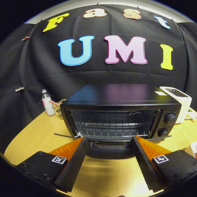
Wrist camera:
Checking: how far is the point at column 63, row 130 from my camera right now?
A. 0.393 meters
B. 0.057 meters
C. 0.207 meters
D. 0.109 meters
A
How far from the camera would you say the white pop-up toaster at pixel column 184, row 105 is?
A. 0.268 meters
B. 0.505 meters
A
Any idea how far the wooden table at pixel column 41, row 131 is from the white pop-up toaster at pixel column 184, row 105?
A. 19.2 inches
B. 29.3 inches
B
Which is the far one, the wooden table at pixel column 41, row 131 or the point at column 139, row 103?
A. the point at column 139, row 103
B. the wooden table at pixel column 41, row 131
B
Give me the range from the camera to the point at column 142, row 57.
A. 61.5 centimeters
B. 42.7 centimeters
A
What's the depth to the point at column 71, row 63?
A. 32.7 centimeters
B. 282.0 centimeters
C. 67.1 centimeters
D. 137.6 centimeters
C
